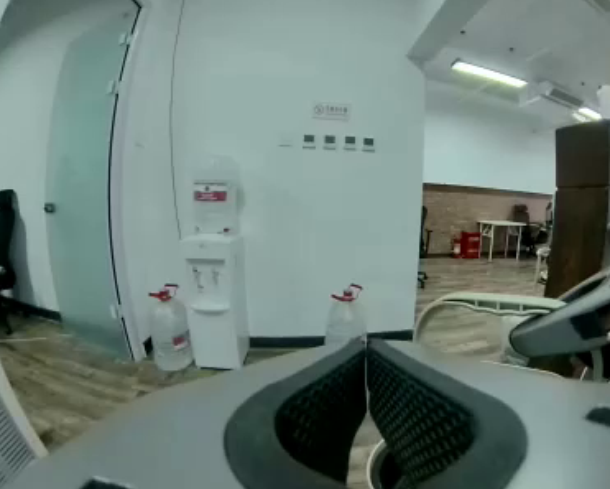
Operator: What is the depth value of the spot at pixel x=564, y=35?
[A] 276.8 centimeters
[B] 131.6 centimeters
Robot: B
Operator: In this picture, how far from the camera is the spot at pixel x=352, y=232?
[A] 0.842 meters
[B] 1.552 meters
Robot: B
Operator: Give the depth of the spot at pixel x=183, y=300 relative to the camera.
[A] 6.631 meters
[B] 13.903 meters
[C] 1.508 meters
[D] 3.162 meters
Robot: C
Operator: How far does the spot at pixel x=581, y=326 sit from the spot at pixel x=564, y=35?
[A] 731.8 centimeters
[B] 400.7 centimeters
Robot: B
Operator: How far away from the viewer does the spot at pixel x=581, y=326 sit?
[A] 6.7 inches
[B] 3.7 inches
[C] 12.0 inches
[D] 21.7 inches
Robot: B
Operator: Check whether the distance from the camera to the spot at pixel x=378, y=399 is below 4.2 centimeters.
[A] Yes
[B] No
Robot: B
